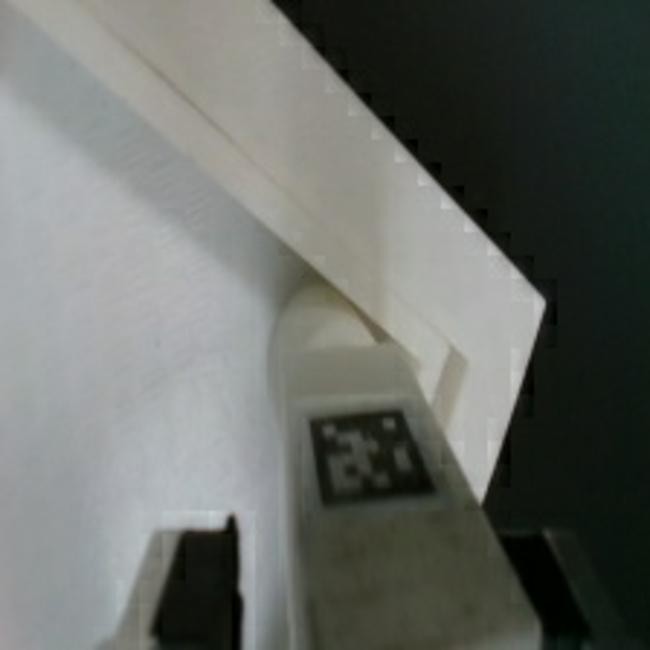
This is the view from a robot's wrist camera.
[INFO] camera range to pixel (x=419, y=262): 129 millimeters.
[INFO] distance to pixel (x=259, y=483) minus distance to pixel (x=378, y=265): 32 millimeters.
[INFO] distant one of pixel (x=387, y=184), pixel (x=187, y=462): Pixel (x=187, y=462).
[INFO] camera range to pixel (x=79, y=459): 141 millimeters.
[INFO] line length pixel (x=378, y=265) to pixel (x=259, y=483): 64 millimeters.
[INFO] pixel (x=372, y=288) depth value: 127 millimeters.
